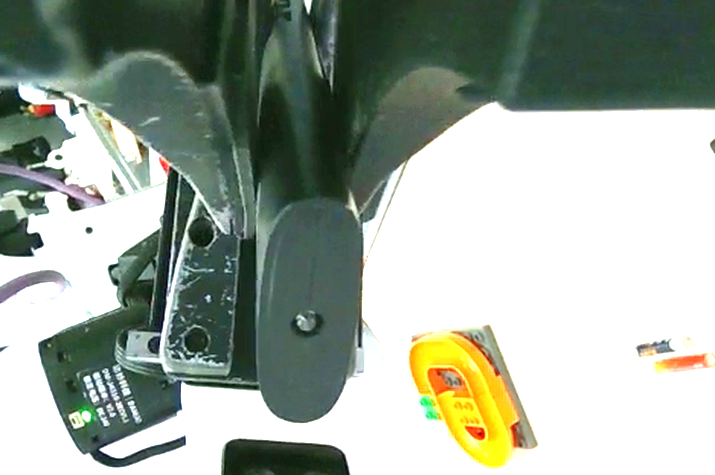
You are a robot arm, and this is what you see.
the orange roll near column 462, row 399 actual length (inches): 5.7
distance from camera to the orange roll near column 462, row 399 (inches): 26.0
